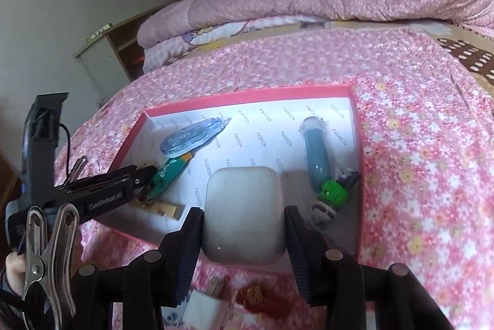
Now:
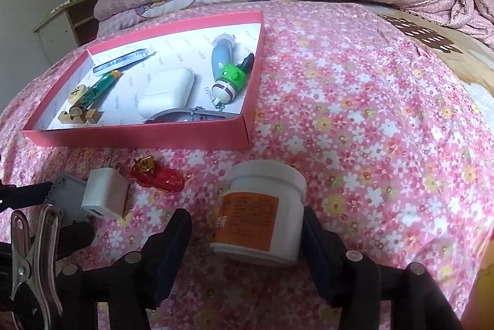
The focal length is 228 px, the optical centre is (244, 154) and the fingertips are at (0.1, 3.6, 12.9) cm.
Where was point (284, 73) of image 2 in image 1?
[381, 175]
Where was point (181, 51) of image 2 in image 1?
[260, 127]
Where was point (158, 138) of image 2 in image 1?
[264, 270]
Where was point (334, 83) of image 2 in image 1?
[428, 190]
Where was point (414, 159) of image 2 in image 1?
[480, 278]
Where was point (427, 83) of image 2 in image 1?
out of view
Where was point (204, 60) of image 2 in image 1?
[292, 149]
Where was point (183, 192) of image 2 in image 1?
[290, 317]
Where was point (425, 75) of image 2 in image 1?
out of view
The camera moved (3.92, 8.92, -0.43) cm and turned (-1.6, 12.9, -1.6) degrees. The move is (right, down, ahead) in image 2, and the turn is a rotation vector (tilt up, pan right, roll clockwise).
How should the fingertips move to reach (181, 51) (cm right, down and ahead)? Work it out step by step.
Same point in image 1: (260, 127)
Lens distortion: too large to triangulate
Depth ≈ 25.0 cm
Right of the camera ≈ -7.6 cm
Down from the camera ≈ -12.5 cm
Offset = (right, down, depth) − fingertips = (-7.6, -12.5, 25.0) − (0.1, 3.6, 12.9) = (-7.7, -16.1, 12.1) cm
Would closing now pinch that exact spot? no
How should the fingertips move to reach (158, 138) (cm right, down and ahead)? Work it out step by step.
Same point in image 1: (264, 270)
Lens distortion: too large to triangulate
Depth ≈ 15.1 cm
Right of the camera ≈ -6.0 cm
Down from the camera ≈ -1.1 cm
Offset = (right, down, depth) − fingertips = (-6.0, -1.1, 15.1) − (0.1, 3.6, 12.9) = (-6.1, -4.7, 2.2) cm
Would closing now pinch that exact spot? no
